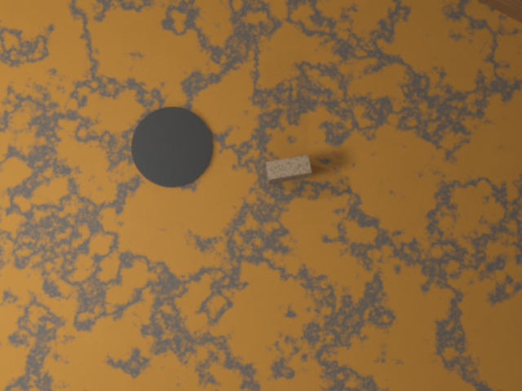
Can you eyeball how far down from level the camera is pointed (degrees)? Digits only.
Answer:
86
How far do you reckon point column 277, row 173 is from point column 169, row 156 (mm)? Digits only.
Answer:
151
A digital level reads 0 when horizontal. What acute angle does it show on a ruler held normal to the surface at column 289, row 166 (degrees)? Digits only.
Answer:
90
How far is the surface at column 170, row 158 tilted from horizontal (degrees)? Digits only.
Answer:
0
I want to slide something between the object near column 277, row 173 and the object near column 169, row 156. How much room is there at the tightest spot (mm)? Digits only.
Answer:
71
